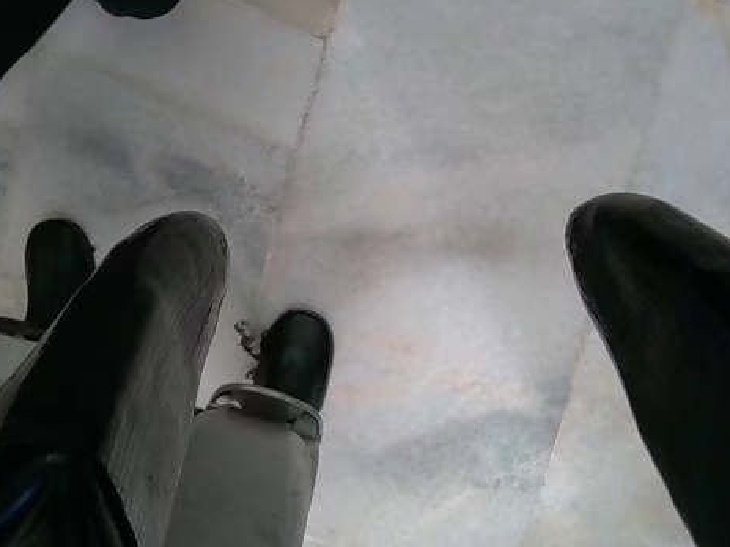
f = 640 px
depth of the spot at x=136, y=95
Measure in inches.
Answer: I'd say 23 inches.
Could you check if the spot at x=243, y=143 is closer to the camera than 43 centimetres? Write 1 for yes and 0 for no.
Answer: 0
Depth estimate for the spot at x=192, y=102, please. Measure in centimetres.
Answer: Depth: 60 centimetres.
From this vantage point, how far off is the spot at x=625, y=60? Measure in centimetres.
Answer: The camera is 61 centimetres from the spot at x=625, y=60.
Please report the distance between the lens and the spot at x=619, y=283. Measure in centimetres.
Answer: About 9 centimetres.
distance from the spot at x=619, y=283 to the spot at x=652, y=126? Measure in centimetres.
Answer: Looks like 60 centimetres.
